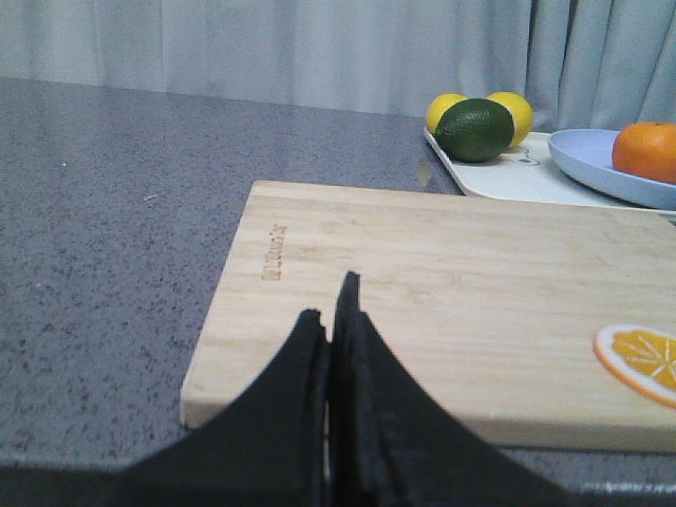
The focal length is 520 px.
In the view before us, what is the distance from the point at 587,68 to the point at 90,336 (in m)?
0.756

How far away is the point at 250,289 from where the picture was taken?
0.854 ft

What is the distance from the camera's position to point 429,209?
386 mm

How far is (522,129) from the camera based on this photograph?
0.597m

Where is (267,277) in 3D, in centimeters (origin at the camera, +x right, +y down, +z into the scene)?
(-3.8, 2.5, 27.3)

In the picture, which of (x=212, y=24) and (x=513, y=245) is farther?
(x=212, y=24)

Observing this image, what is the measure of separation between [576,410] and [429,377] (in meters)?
0.058

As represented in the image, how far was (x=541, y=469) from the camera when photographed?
196 mm

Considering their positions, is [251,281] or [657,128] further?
[657,128]

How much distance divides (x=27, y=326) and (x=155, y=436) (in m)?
0.097

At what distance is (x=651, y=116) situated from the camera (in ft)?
2.575

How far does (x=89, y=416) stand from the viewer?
7.80 inches

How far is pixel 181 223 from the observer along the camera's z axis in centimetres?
36.2

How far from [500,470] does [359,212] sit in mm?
310

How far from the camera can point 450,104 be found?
1.950ft

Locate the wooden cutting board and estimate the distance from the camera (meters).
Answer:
(444, 285), 0.283 meters

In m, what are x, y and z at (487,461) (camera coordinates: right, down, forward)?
(0.018, 0.028, 0.062)

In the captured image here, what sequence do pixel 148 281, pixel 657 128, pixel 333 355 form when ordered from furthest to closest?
pixel 657 128
pixel 148 281
pixel 333 355
